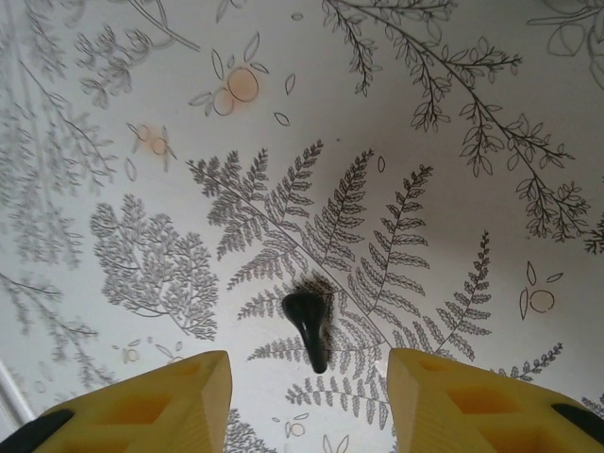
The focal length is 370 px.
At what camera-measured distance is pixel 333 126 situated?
12.8 cm

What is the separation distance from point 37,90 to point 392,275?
0.563 ft

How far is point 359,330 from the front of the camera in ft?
0.45

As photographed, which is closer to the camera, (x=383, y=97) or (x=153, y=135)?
(x=383, y=97)

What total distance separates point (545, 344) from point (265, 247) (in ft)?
0.33

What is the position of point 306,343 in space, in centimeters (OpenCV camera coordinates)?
(0.1, 4.2, 13.3)

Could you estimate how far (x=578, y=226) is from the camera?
0.11 metres

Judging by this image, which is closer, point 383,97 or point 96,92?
point 383,97

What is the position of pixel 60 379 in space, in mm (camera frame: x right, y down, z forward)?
(-125, 79, 186)

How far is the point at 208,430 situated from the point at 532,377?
107mm

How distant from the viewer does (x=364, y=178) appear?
12.8cm

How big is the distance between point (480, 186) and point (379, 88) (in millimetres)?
46

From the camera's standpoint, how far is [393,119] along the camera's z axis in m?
0.12

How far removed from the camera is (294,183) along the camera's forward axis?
5.32 inches

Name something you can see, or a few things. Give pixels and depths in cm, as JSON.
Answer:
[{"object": "table", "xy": [453, 236], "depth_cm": 12.3}]

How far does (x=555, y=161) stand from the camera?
0.364 feet

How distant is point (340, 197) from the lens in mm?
131

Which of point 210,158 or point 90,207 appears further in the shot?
point 90,207
